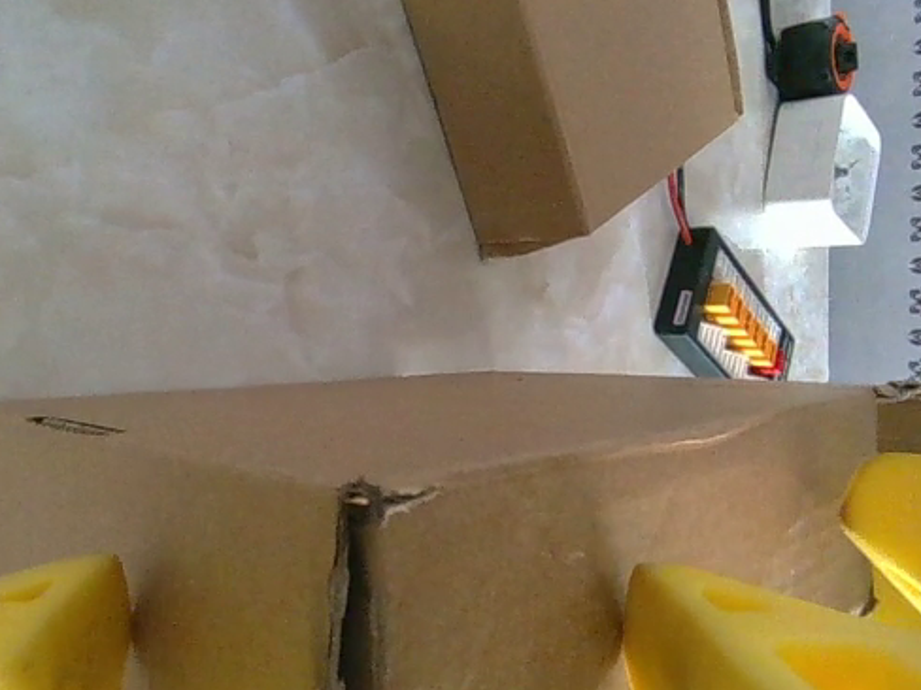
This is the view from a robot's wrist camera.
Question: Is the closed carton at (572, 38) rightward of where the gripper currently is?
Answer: yes

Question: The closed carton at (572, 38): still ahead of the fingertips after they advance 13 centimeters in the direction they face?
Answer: yes

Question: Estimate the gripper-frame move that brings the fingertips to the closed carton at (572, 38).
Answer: right 6.8 centimeters, up 4.9 centimeters, forward 20.8 centimeters

